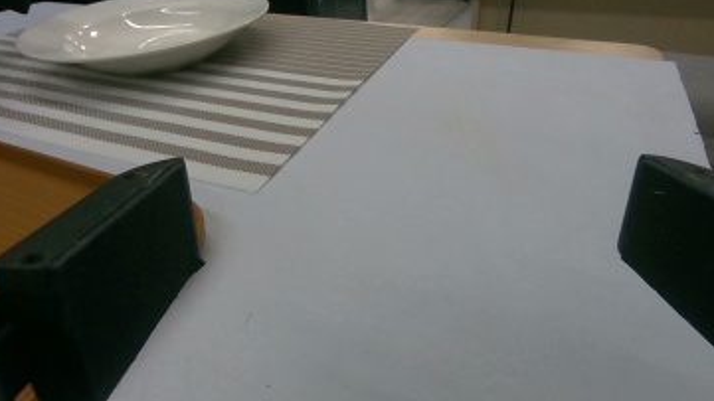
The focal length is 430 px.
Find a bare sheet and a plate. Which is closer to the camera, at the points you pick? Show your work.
Bare sheet: at (473, 200), depth ≈ 21.8 cm
Plate: at (141, 26), depth ≈ 44.9 cm
Compare the depths: 21.8 < 44.9
Answer: bare sheet
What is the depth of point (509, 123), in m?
0.281
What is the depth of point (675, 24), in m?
1.293
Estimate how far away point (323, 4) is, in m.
1.723
